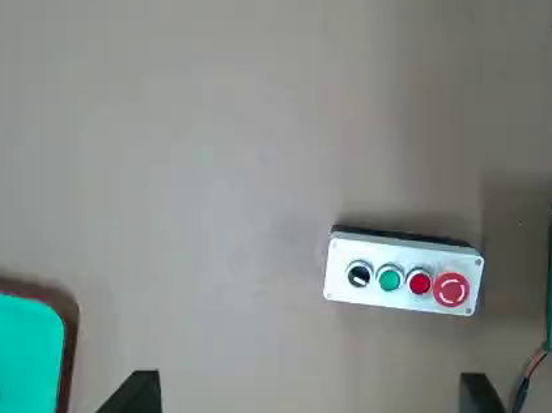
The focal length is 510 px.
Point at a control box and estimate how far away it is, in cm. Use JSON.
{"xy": [381, 268], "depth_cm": 55.4}
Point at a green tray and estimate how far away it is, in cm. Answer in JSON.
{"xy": [8, 336], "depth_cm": 63.1}
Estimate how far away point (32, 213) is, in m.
0.609
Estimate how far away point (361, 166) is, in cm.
60.1
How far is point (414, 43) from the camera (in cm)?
57.3
